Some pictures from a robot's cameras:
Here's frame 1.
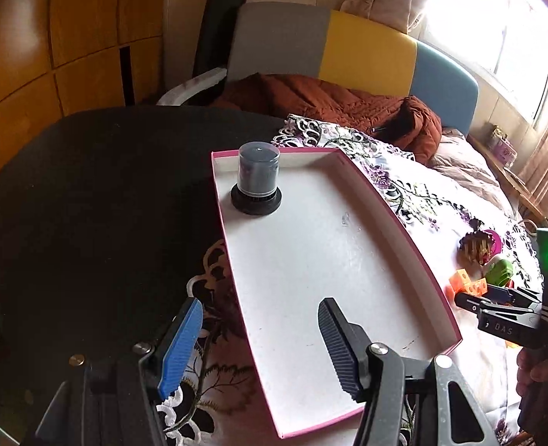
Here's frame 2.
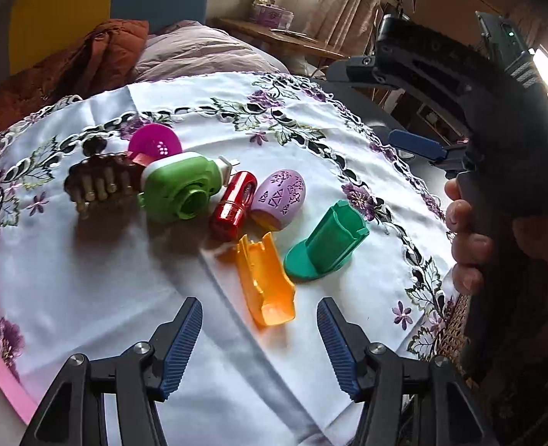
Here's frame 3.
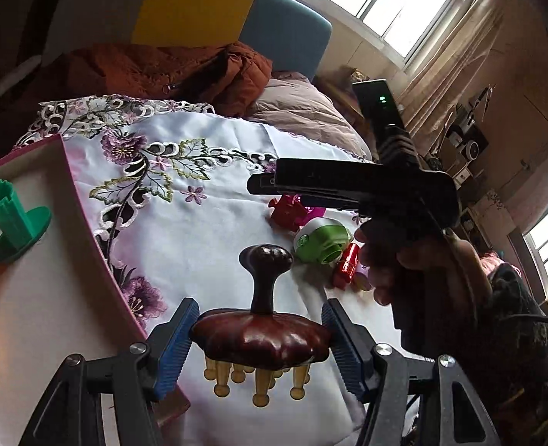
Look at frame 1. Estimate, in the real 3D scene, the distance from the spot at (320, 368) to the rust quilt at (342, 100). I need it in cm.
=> 77.2 cm
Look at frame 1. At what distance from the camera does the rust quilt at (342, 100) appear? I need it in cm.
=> 69.2 cm
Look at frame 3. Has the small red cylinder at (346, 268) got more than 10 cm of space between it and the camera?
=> Yes
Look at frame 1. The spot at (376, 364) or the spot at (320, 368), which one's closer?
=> The spot at (376, 364)
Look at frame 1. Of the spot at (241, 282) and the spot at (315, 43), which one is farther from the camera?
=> The spot at (315, 43)
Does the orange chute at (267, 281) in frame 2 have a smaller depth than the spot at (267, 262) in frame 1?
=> Yes
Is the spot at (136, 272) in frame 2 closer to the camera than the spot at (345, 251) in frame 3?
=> Yes
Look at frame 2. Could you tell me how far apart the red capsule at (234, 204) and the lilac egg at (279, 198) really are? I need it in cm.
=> 4.0 cm
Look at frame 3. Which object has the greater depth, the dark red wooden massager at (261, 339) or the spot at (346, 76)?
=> The spot at (346, 76)
